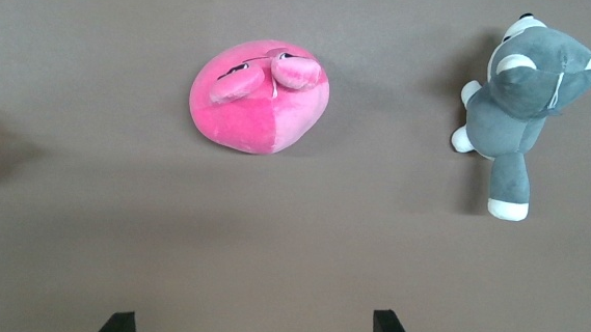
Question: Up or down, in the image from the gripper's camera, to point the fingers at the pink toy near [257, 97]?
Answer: Up

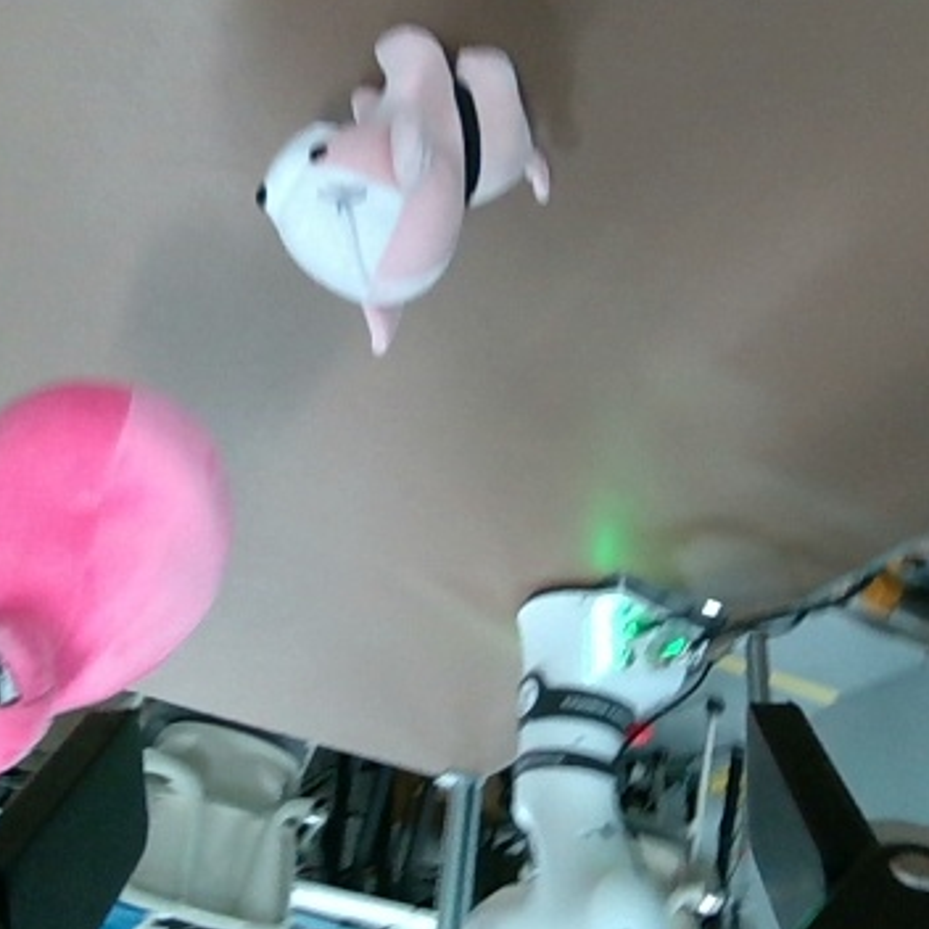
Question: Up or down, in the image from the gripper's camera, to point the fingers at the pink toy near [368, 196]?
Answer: Up

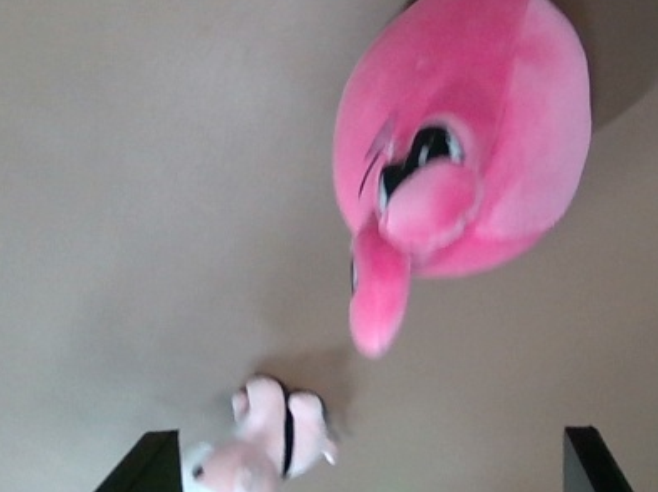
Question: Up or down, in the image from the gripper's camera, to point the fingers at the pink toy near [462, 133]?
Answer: Up

